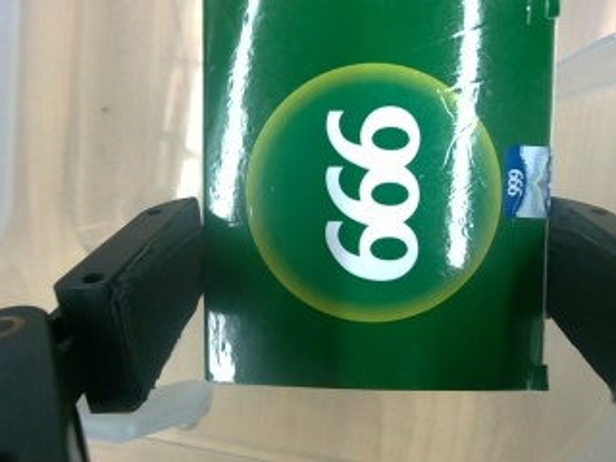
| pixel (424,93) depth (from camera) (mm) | 89 |
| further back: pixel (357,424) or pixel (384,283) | pixel (357,424) |
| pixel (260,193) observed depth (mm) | 97 |
